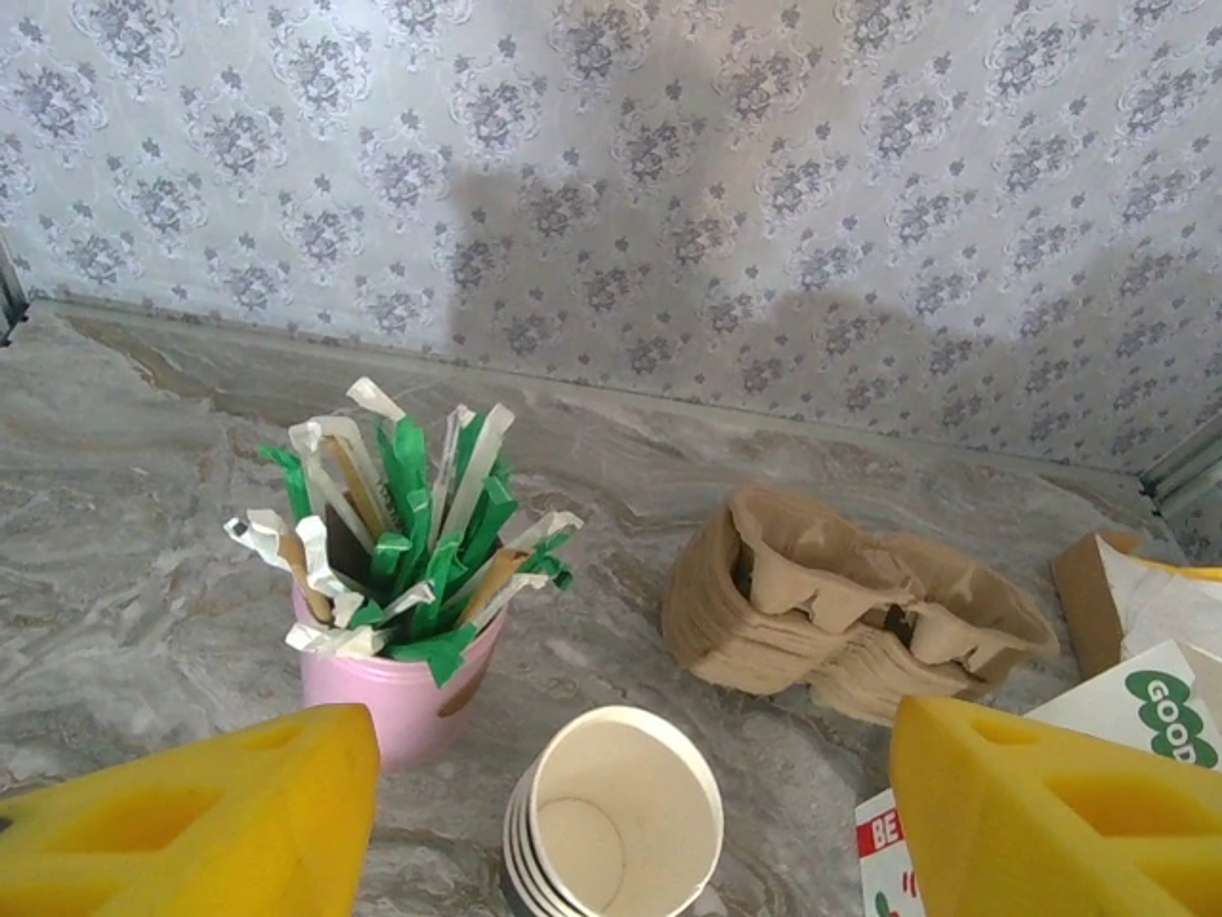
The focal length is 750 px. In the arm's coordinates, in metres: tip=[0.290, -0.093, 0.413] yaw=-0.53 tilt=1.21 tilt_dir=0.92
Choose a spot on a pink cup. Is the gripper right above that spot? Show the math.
Pink cup: pixel (417, 715)
Spot straight below the gripper: below the image
Gap right in the image ≈ -0.022 m
Gap up in the image ≈ 0.127 m
Image right, in the arm's axes = (cos(yaw), sin(yaw)) = (cos(-0.53), sin(-0.53)) = (0.863, -0.506)
Image up, in the arm's axes = (-sin(yaw), cos(yaw)) = (0.506, 0.863)
Move = gap right × image right + gap up × image up = -0.022 × (0.863, -0.506) + 0.127 × (0.506, 0.863) = (0.045, 0.121) m
Goal = tip + move = (0.290, -0.093) + (0.045, 0.121) = (0.335, 0.028) m
Distance to move = √(0.045² + 0.121²) = 0.129 m
Lined up (within 0.02 m)? 0.129 ≥ 0.02, so no
